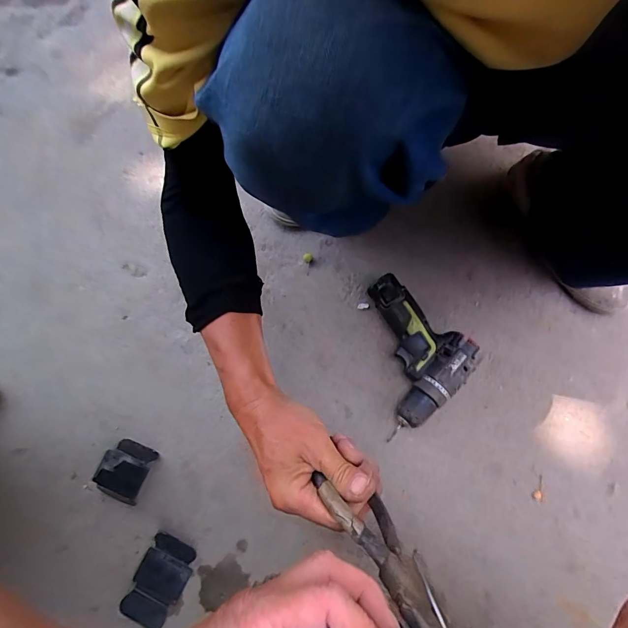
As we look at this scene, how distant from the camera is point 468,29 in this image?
0.24m

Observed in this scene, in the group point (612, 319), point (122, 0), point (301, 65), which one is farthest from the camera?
point (612, 319)

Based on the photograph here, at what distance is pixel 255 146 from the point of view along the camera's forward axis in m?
0.21

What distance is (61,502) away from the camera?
474 mm

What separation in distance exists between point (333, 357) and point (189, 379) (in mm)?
208

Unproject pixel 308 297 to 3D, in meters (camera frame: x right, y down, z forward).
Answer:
(-0.008, -0.025, 0.573)

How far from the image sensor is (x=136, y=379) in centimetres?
53.3

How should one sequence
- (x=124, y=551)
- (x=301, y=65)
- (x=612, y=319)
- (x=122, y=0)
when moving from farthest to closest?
(x=612, y=319)
(x=124, y=551)
(x=122, y=0)
(x=301, y=65)

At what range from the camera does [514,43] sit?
9.96 inches

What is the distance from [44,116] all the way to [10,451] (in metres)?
0.58

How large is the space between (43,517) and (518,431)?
0.62 metres

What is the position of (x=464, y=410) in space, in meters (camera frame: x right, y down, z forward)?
(0.209, 0.135, 0.528)

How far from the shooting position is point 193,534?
1.540 feet

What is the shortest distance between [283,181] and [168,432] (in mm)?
416

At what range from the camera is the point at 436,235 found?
1.944 feet

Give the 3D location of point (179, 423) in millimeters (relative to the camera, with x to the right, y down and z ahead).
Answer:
(-185, 150, 522)

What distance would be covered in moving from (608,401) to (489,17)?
530 mm

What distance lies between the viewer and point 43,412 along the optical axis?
1.666 feet

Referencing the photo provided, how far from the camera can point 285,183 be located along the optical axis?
0.23m

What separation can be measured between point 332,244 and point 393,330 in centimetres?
17.0

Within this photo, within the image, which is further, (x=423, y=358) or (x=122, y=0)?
(x=423, y=358)

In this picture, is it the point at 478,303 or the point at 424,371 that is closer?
the point at 424,371

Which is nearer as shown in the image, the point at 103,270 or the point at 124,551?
the point at 124,551
